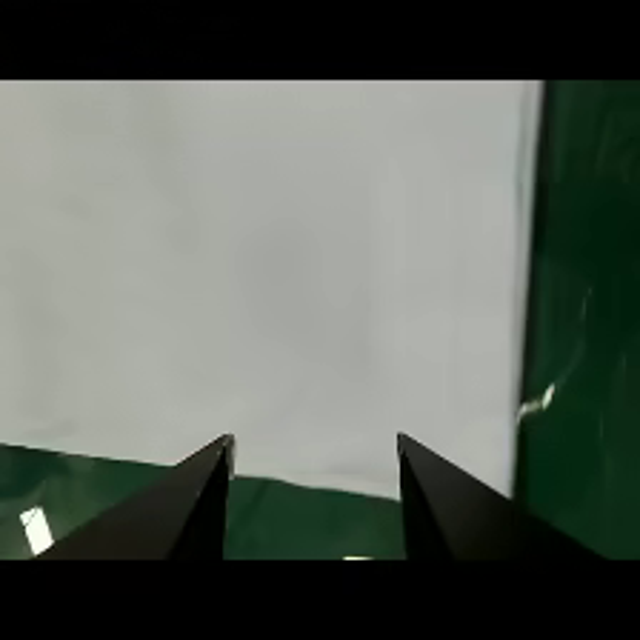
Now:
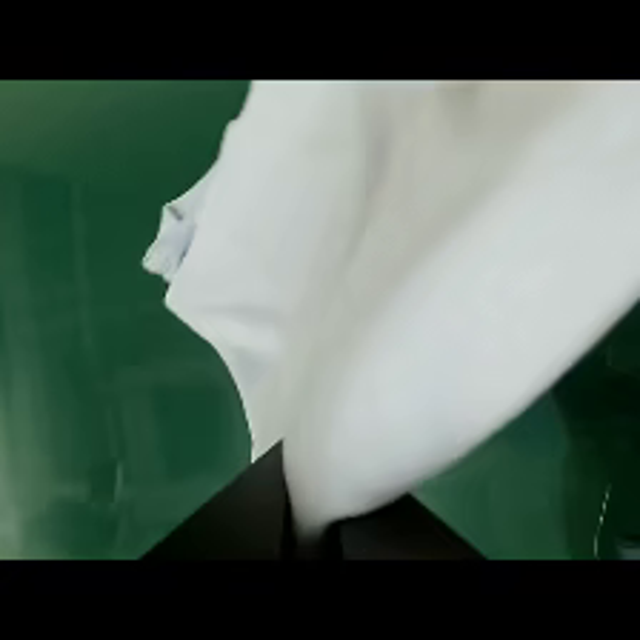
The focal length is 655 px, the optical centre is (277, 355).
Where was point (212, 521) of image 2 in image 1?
on the gripper
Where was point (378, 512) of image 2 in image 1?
on the gripper
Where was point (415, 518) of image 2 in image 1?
on the gripper
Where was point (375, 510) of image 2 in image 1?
on the gripper
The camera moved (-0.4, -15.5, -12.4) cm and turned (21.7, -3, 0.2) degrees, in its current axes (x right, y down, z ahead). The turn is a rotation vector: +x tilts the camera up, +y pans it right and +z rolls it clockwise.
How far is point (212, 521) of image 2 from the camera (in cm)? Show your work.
Same point in image 1: it moves with the camera, so can't triangulate
Depth ≈ 11.5 cm
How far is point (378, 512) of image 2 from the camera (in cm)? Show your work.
Same point in image 1: it moves with the camera, so can't triangulate
Depth ≈ 12.4 cm
